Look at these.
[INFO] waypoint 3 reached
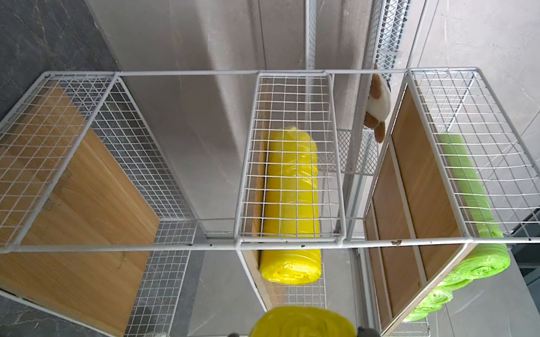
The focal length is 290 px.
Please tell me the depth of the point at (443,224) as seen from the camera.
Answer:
About 22.9 cm
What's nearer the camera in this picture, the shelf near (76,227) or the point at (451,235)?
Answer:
The point at (451,235)
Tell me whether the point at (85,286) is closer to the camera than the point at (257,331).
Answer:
No
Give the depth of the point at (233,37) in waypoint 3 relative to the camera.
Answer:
About 47.2 cm
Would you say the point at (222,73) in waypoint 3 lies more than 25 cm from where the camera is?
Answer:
Yes
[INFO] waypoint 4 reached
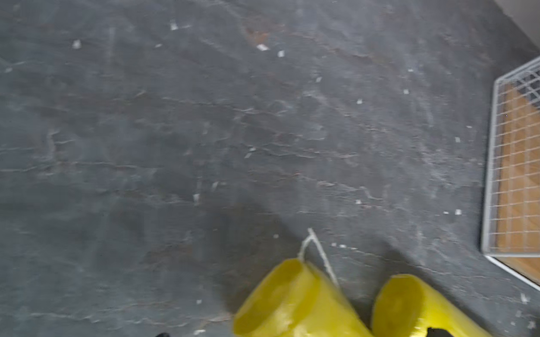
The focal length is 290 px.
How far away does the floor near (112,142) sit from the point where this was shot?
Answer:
About 16.8 cm
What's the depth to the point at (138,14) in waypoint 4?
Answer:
About 19.2 cm
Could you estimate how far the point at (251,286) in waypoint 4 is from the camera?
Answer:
About 17.1 cm
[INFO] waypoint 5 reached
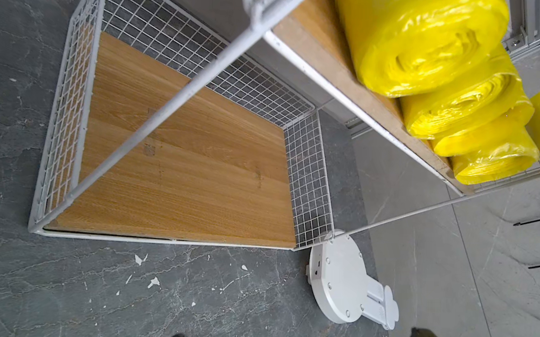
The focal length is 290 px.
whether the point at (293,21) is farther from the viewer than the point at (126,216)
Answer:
No
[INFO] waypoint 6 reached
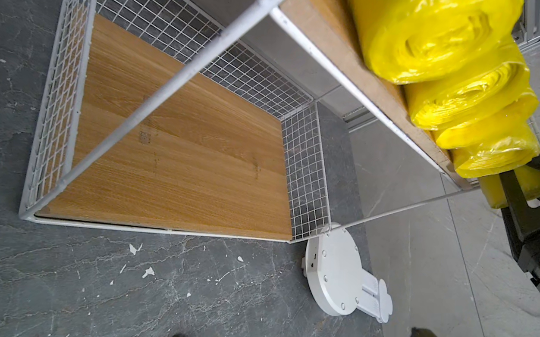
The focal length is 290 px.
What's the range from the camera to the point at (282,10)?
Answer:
About 8.9 cm
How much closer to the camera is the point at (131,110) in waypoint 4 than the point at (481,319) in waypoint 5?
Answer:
33.1 cm
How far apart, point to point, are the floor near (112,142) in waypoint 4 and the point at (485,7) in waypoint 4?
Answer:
About 43.5 cm
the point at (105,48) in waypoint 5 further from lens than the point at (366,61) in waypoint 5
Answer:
Yes
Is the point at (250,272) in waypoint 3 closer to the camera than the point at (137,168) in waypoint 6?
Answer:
Yes
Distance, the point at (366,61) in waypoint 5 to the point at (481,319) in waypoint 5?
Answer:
About 63.6 cm
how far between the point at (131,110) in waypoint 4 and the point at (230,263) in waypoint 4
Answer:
About 9.8 cm
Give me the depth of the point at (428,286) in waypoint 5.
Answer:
About 58.7 cm
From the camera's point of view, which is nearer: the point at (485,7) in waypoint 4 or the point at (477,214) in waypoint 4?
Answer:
The point at (477,214) in waypoint 4
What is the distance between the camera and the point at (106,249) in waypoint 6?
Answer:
About 25.8 cm
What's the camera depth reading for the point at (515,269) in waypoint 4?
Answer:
About 24.7 cm
